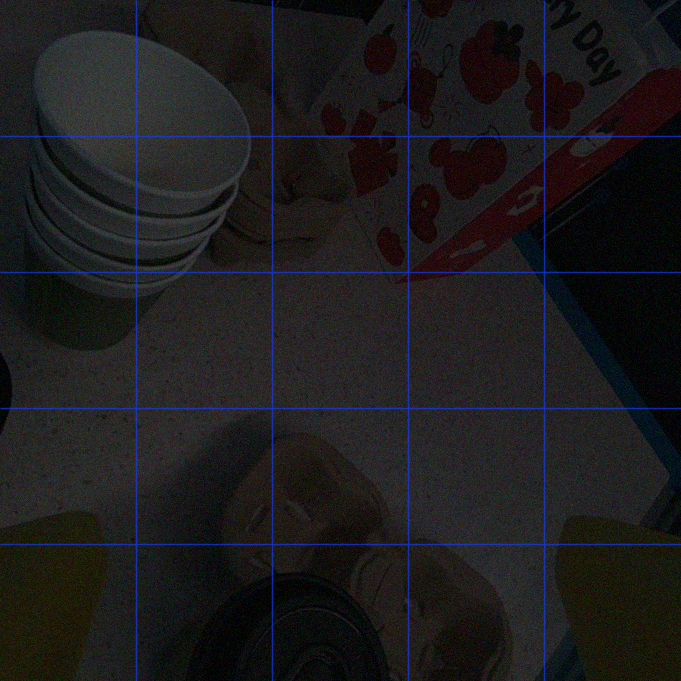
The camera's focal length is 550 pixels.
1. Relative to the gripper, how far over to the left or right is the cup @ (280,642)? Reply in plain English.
1.9 cm to the left, approximately.
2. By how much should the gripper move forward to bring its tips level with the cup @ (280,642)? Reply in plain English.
Something like 6.9 cm.
